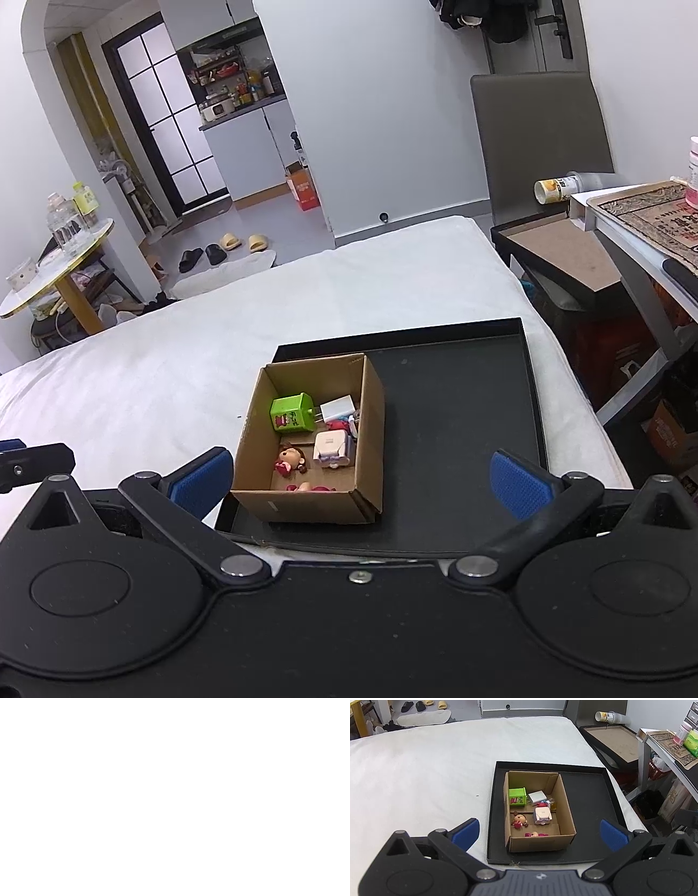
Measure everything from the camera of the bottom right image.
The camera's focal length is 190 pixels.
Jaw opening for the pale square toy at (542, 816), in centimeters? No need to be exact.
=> 5 centimeters
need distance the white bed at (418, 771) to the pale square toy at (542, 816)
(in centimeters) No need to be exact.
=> 48 centimeters
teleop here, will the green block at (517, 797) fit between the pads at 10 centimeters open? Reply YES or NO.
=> YES
